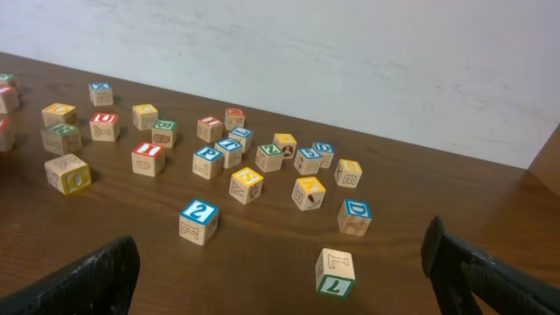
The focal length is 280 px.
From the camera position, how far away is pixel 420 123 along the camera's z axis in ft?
1.98

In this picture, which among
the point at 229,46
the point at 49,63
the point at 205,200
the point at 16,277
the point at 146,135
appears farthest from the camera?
the point at 49,63

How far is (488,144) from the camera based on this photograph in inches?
24.53

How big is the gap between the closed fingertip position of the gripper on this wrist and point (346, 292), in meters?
0.21

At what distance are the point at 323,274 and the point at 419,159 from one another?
16.16 inches

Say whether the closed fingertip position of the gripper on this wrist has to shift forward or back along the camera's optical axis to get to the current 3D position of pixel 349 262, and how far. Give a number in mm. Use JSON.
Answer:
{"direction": "forward", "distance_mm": 181}

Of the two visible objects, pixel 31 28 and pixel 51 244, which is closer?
pixel 51 244

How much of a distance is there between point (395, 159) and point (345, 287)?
0.35 m

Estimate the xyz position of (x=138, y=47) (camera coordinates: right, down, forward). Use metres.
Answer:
(-0.278, -0.218, 0.567)

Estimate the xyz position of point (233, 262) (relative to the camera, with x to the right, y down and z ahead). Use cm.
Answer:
(-4.4, 10.7, 28.4)

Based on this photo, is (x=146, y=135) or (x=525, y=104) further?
(x=525, y=104)

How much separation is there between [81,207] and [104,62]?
407 millimetres

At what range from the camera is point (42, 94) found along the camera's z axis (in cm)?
48.3

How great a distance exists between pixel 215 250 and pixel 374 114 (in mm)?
449

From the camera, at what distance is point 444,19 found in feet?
1.67

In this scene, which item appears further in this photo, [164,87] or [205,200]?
[164,87]

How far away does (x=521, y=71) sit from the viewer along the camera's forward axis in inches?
21.47

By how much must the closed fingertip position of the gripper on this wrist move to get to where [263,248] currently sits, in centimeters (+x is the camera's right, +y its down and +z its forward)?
(-1.4, 6.5, 21.1)

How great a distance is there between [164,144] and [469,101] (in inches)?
23.24

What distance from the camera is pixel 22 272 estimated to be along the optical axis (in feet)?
0.77

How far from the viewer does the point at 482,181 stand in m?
0.55

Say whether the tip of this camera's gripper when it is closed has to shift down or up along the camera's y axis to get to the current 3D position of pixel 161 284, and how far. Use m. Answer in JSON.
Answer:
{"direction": "down", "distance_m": 0.079}

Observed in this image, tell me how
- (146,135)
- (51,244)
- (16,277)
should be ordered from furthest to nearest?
(146,135) > (51,244) > (16,277)

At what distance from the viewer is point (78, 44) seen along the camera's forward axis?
0.57m

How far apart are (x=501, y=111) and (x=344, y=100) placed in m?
0.33

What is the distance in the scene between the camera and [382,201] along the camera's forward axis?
0.43m

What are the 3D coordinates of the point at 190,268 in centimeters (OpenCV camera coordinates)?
(-8.3, 10.7, 26.9)
